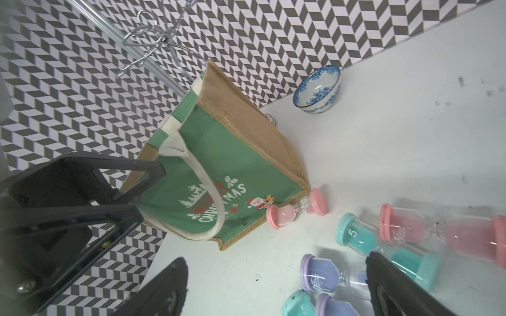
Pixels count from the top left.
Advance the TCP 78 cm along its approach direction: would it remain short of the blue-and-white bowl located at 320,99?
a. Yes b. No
b. No
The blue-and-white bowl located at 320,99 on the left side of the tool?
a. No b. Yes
a. No
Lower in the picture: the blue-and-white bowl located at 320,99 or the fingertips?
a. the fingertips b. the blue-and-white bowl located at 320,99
a. the fingertips
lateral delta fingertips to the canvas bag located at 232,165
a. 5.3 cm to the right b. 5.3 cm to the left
b. 5.3 cm to the left
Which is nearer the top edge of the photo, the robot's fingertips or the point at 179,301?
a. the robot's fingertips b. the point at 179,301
a. the robot's fingertips
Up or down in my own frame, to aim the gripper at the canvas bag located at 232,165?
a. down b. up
a. down
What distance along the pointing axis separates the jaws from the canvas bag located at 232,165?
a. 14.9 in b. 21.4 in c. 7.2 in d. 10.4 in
c. 7.2 in
